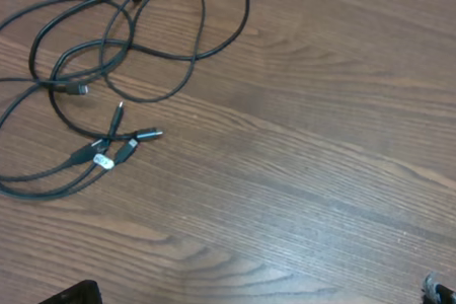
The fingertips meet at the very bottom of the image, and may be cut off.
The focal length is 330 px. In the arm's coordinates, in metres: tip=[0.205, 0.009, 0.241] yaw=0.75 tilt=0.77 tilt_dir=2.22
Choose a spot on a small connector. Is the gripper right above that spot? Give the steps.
Small connector: at (75, 89)
Where the gripper would land: (236, 291)
Error right in the picture ≈ -0.195 m
Error up in the picture ≈ 0.219 m
Picture right, in the arm's axes = (cos(yaw), sin(yaw)) = (cos(0.75), sin(0.75)) = (0.732, 0.682)
Picture up, in the arm's axes = (-sin(yaw), cos(yaw)) = (-0.682, 0.732)
Move = error right · picture right + error up · picture up = -0.195 · (0.732, 0.682) + 0.219 · (-0.682, 0.732) = (-0.292, 0.027) m
Goal = tip + move = (0.205, 0.009) + (-0.292, 0.027) = (-0.087, 0.036) m
Distance to move = √((-0.292)² + 0.027²) = 0.293 m
Lined up (within 0.02 m)? 0.293 ≥ 0.02, so no
